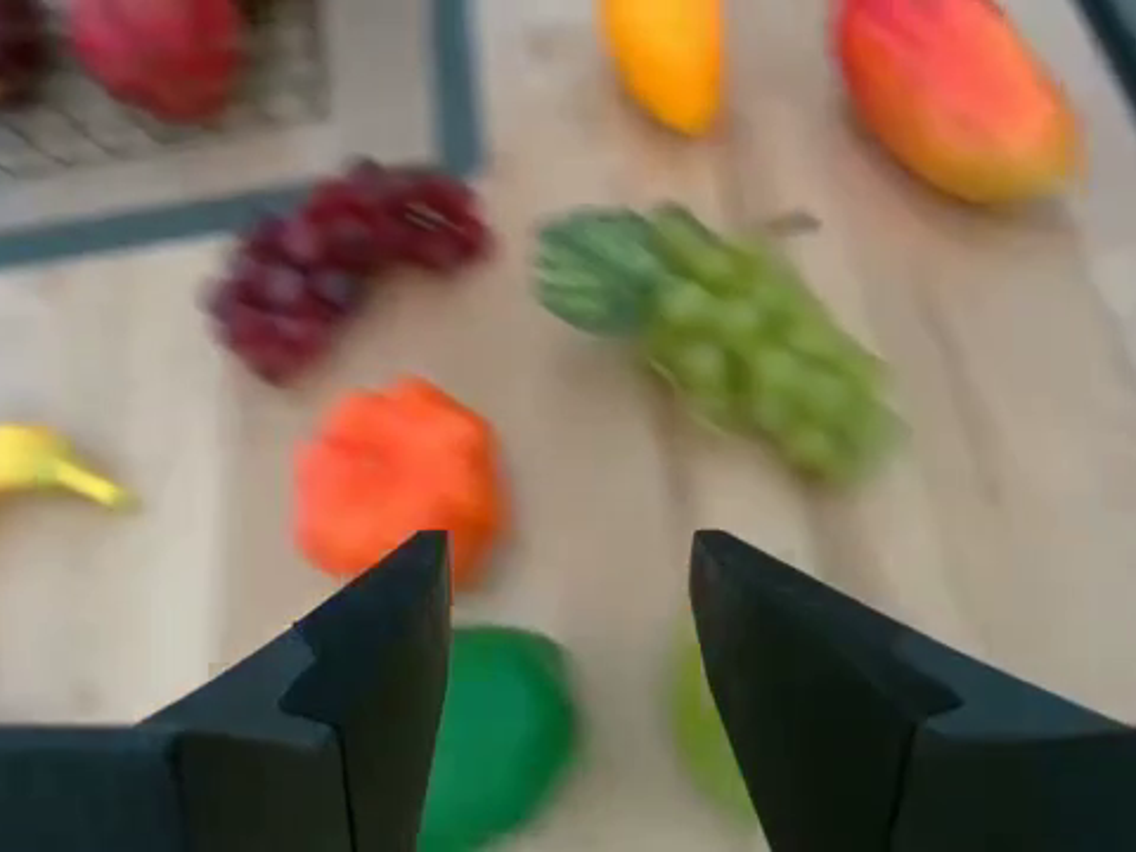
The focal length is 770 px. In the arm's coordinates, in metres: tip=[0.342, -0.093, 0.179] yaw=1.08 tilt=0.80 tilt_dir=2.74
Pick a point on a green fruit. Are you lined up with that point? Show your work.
Green fruit: at (505, 746)
Going straight down, the gripper lands at: (574, 691)
Gap right in the picture ≈ -0.021 m
Gap up in the picture ≈ -0.017 m
Picture right, in the arm's axes = (cos(yaw), sin(yaw)) = (cos(1.08), sin(1.08)) = (0.471, 0.882)
Picture up, in the arm's axes = (-sin(yaw), cos(yaw)) = (-0.882, 0.471)
Move = gap right · picture right + gap up · picture up = -0.021 · (0.471, 0.882) + (-0.017) · (-0.882, 0.471) = (0.005, -0.027) m
Target = tip + move = (0.342, -0.093) + (0.005, -0.027) = (0.347, -0.120) m
Distance to move = √(0.005² + (-0.027)²) = 0.027 m
Lined up (within 0.02 m)? 0.027 ≥ 0.02, so no
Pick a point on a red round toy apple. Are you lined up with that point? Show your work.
Red round toy apple: at (157, 46)
Going straight down, the gripper lands at: (574, 691)
Gap right in the picture ≈ -0.184 m
Gap up in the picture ≈ 0.289 m
Picture right, in the arm's axes = (cos(yaw), sin(yaw)) = (cos(1.08), sin(1.08)) = (0.471, 0.882)
Picture up, in the arm's axes = (-sin(yaw), cos(yaw)) = (-0.882, 0.471)
Move = gap right · picture right + gap up · picture up = -0.184 · (0.471, 0.882) + 0.289 · (-0.882, 0.471) = (-0.342, -0.026) m
Target = tip + move = (0.342, -0.093) + (-0.342, -0.026) = (0.000, -0.119) m
Distance to move = √((-0.342)² + (-0.026)²) = 0.343 m
Lined up (within 0.02 m)? 0.343 ≥ 0.02, so no
